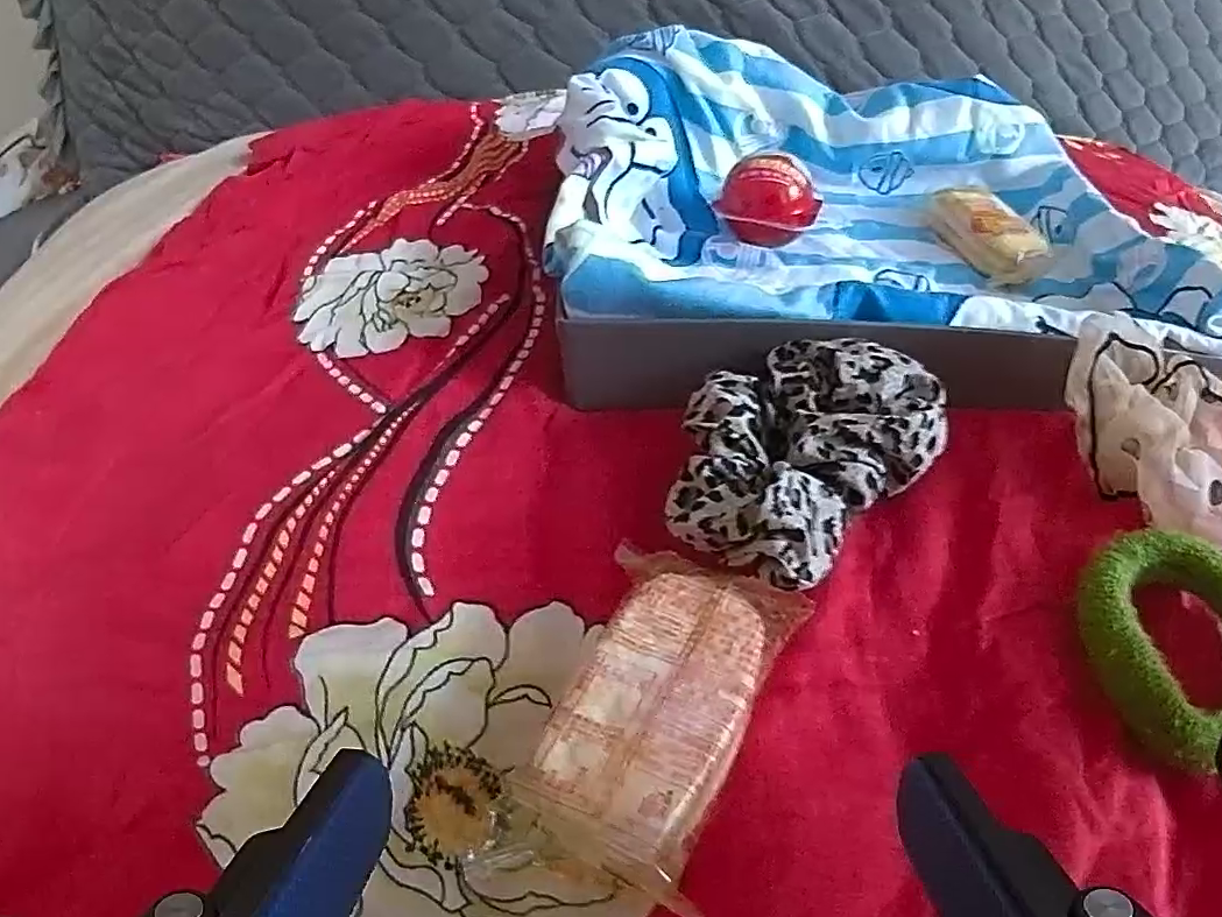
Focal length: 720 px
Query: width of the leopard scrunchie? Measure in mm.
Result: ~60 millimetres
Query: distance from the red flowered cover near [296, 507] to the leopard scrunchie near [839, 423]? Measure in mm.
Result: ~170 millimetres
